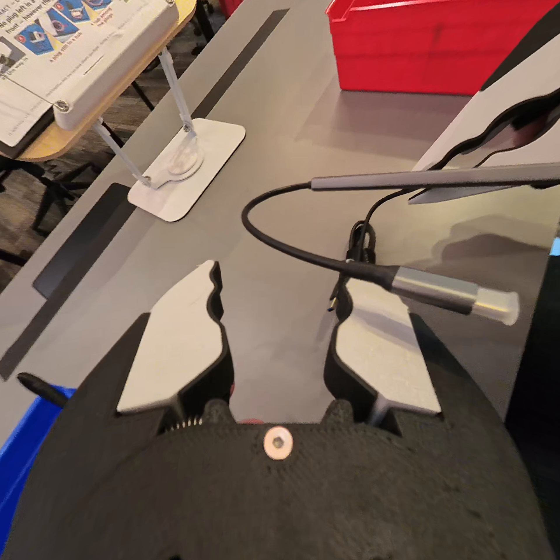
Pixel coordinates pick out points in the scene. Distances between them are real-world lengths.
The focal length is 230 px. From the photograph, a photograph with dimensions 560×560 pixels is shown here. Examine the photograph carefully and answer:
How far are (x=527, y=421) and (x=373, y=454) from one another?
1.073ft

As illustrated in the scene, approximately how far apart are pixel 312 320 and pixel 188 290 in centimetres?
19.1

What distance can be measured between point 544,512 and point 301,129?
0.517m

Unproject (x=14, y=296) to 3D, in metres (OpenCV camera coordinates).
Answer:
(-0.506, 0.031, 0.448)

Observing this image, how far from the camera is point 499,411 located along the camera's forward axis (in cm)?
19.6

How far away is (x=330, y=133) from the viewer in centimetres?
37.2

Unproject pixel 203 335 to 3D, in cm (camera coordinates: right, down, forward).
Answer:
(-2.6, 1.9, 7.9)

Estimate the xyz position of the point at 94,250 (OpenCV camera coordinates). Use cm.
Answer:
(-34.0, -5.3, 43.1)

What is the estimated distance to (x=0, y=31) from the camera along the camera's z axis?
0.242 m

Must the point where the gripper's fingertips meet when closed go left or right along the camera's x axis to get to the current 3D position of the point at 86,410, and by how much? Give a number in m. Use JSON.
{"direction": "left", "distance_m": 0.048}

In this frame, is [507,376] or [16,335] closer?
[507,376]

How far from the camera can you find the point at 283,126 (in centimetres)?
41.0

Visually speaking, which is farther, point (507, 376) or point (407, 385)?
point (507, 376)

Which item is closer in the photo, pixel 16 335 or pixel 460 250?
pixel 460 250

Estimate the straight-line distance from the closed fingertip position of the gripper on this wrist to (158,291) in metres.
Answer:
0.278

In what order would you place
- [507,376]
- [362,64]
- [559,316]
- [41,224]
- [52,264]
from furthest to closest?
1. [41,224]
2. [52,264]
3. [362,64]
4. [559,316]
5. [507,376]

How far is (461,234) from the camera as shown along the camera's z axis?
0.258 meters

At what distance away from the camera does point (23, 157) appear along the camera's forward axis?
0.253 m

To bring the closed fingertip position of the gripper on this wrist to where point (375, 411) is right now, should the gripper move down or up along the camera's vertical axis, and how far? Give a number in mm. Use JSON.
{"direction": "down", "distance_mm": 45}

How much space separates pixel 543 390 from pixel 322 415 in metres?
0.236

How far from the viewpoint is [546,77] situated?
0.416 feet

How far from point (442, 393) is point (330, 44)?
0.637 meters

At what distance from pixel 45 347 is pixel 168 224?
0.274 metres

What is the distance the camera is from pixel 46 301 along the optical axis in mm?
416

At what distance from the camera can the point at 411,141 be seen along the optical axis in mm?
323

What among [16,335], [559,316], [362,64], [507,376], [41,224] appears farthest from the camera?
[41,224]

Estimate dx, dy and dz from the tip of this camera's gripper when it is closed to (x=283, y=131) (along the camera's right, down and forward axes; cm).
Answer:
(0.5, -24.6, 26.3)
